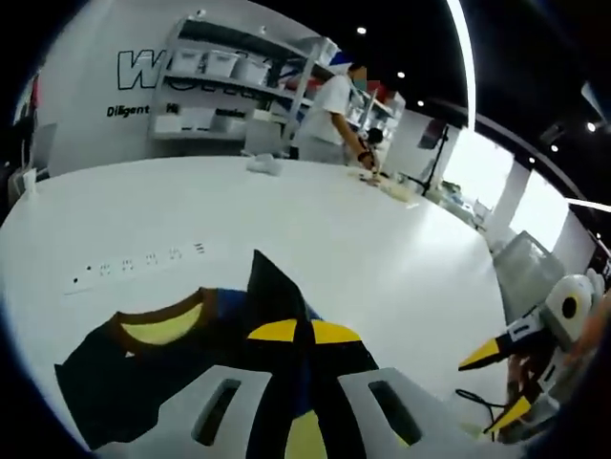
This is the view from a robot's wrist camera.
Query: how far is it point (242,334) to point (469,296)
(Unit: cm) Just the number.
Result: 52.5
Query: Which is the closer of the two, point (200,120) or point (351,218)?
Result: point (351,218)
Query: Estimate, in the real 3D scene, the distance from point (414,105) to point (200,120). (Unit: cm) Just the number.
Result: 524.6
